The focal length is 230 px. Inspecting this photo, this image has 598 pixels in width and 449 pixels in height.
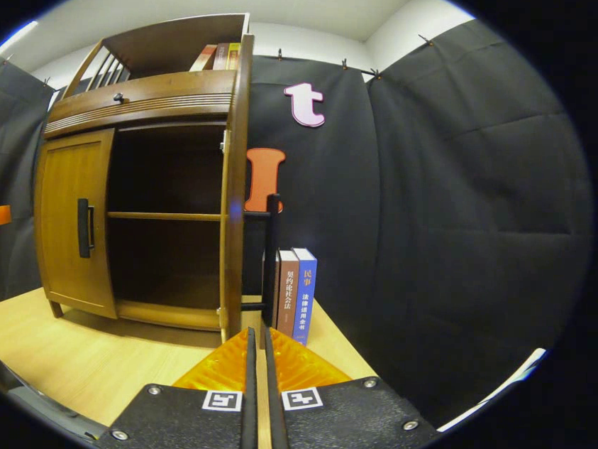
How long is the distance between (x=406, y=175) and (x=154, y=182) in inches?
42.25

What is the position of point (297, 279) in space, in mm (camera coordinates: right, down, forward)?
(0, 145, 518)

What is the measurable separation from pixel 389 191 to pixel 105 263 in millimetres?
1148

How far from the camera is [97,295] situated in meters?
0.375

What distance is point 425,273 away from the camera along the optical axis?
87.0cm

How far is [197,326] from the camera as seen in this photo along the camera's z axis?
1.518 feet

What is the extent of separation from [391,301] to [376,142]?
88.1 cm

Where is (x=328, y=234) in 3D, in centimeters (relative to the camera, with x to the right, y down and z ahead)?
(13.5, 5.3, 103.5)

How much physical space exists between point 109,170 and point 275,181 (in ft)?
2.250

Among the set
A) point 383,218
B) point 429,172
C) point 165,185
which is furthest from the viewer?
point 383,218

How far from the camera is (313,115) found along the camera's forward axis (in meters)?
0.982

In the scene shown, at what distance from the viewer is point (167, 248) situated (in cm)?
74.0

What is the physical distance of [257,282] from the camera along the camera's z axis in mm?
942

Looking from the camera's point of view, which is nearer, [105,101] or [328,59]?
[105,101]

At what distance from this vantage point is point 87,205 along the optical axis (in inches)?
12.79

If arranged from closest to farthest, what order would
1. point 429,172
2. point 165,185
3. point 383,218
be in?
point 165,185 → point 429,172 → point 383,218

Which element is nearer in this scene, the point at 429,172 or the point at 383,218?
the point at 429,172

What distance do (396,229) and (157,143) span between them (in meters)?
1.037

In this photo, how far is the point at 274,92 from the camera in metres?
0.935

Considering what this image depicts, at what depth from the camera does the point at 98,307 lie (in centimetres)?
37.6

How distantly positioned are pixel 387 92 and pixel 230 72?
3.185 feet

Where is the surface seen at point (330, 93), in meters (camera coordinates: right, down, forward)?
(0.203, -0.763, 1.000)

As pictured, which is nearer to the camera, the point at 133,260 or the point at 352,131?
the point at 133,260
